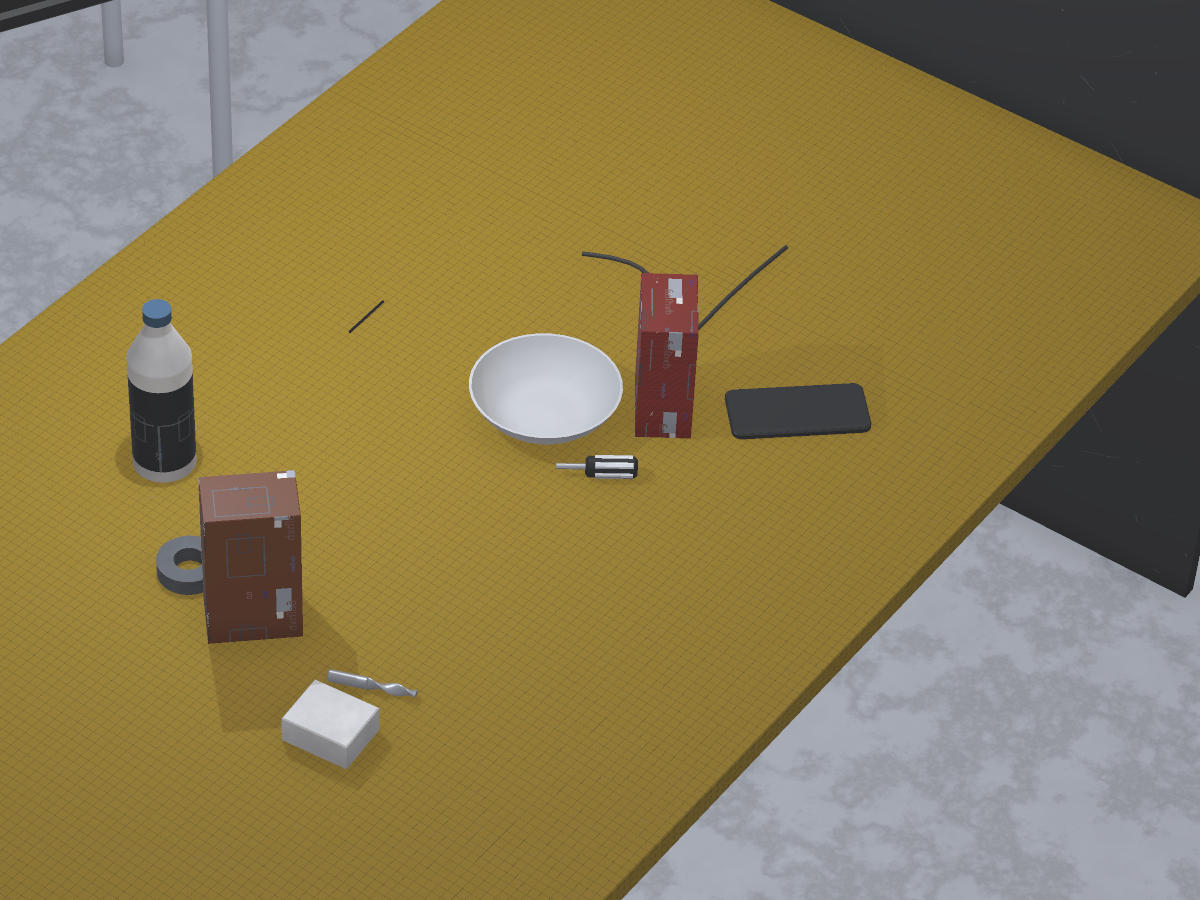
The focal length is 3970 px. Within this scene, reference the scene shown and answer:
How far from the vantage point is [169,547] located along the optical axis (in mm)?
4119

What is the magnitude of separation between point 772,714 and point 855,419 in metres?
0.443

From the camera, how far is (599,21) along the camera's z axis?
15.822 ft

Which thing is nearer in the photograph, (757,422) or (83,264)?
(757,422)

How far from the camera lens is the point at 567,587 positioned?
13.536ft

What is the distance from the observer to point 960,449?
4300 mm

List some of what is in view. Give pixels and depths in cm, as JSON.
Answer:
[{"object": "block", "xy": [330, 724], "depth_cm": 392.9}]

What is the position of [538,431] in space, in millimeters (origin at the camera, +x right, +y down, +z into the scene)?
(-66, -20, 4289)

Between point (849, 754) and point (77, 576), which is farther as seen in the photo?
point (849, 754)

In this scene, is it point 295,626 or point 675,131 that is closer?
point 295,626

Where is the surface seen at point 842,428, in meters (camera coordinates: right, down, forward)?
(0.263, -0.023, 4.305)

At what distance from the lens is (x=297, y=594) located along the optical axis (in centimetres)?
401.6

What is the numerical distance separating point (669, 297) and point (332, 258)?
18.12 inches

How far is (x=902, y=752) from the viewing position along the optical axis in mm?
4806

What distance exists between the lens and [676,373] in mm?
4229

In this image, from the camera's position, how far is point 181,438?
418.2 cm

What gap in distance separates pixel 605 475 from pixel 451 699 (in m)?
0.354

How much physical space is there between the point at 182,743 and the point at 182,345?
1.434ft
